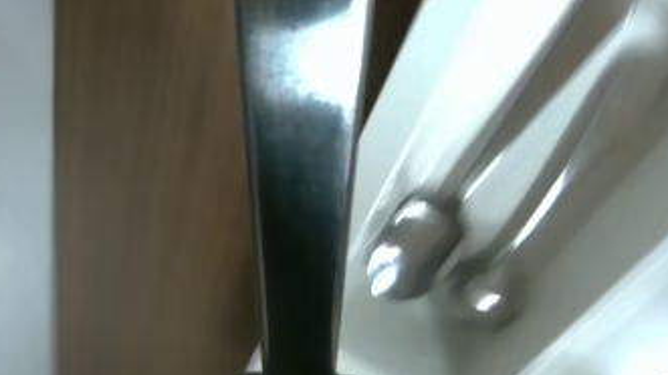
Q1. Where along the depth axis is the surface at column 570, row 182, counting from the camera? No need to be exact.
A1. 30 centimeters

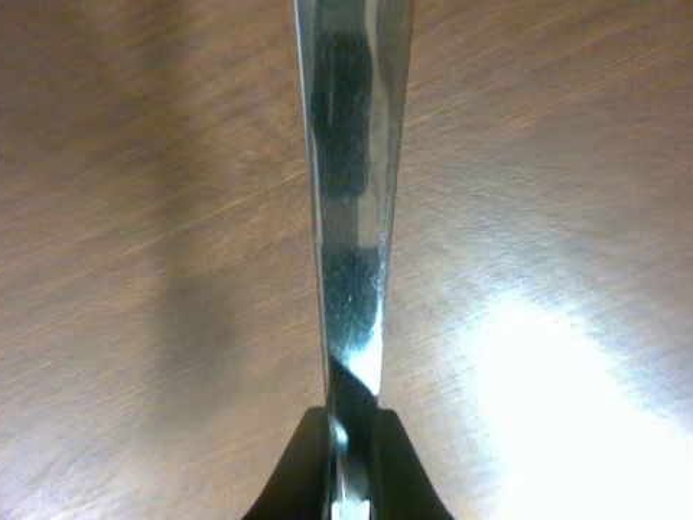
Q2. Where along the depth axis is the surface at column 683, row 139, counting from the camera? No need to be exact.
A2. 14 centimeters

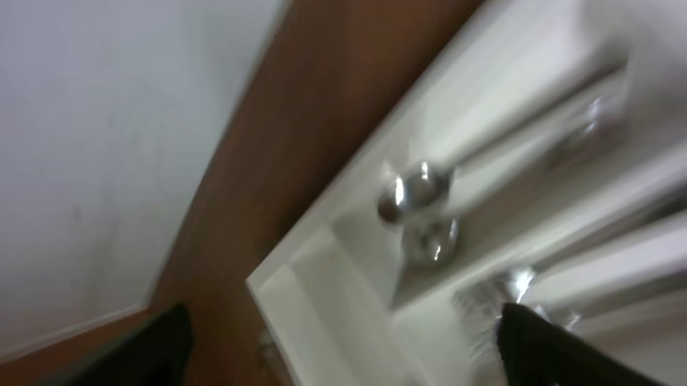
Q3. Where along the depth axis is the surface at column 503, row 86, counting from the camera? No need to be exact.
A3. 24 centimeters

